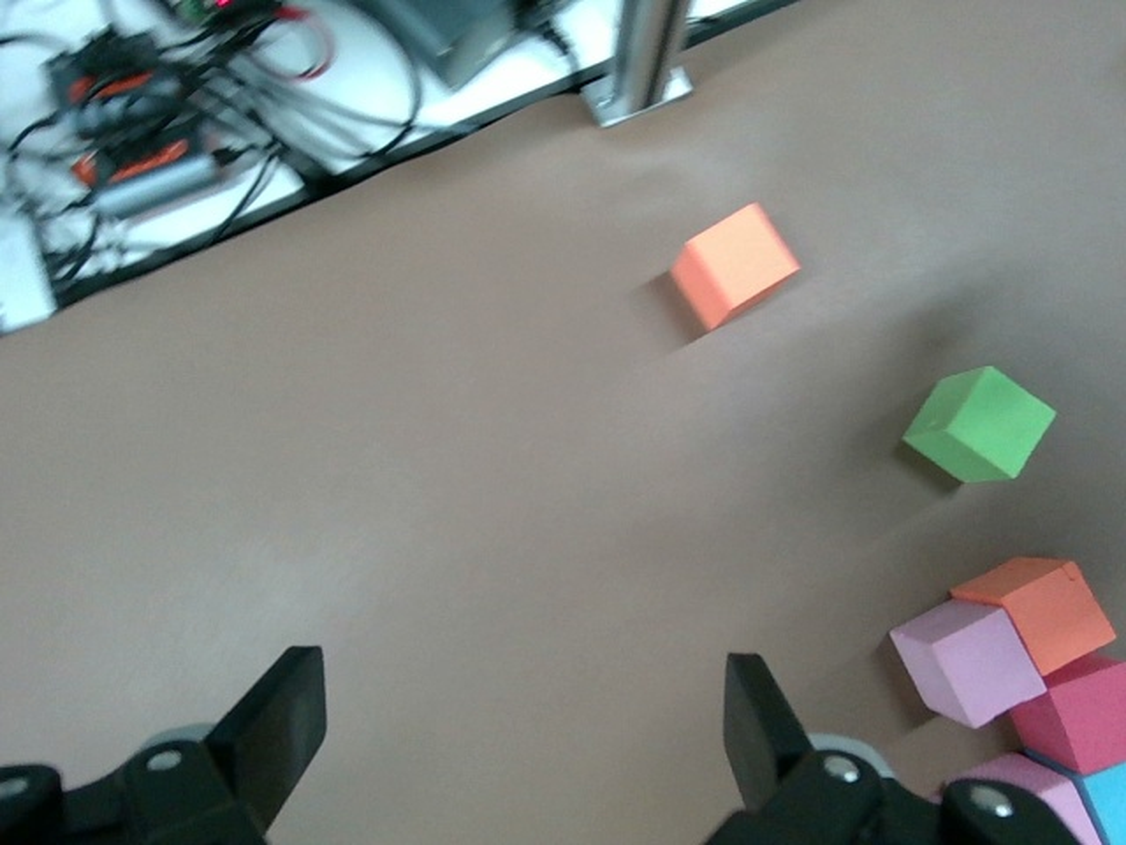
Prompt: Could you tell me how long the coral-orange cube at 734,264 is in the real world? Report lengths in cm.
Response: about 8.7 centimeters

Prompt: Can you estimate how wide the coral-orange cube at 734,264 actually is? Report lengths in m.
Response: about 0.062 meters

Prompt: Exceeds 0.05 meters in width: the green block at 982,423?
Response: yes

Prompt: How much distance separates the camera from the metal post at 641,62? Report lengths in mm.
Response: about 508 millimeters

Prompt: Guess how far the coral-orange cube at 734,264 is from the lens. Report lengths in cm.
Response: about 49.4 centimeters

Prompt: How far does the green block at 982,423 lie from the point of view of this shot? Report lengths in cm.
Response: about 48.8 centimeters

